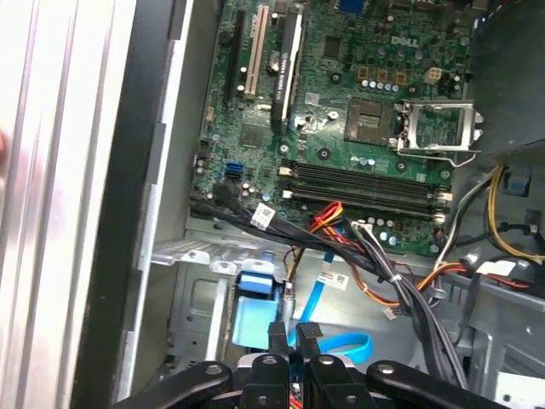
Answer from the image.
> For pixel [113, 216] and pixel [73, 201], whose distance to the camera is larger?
Pixel [73, 201].
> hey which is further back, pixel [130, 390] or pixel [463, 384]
Pixel [463, 384].
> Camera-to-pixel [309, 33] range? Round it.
33 cm.
